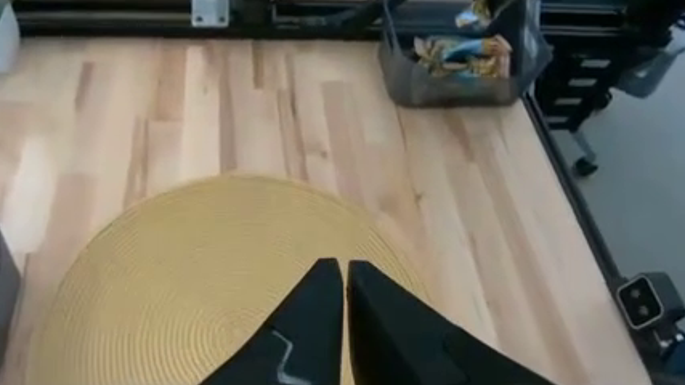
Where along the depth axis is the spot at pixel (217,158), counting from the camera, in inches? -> 23.1 in
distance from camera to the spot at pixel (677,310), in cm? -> 51.0 cm
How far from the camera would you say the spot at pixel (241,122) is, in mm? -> 623 mm
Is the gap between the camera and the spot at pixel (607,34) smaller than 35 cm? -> No
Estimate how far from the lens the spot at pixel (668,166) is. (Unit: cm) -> 191.4 cm
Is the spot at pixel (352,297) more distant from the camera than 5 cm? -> Yes
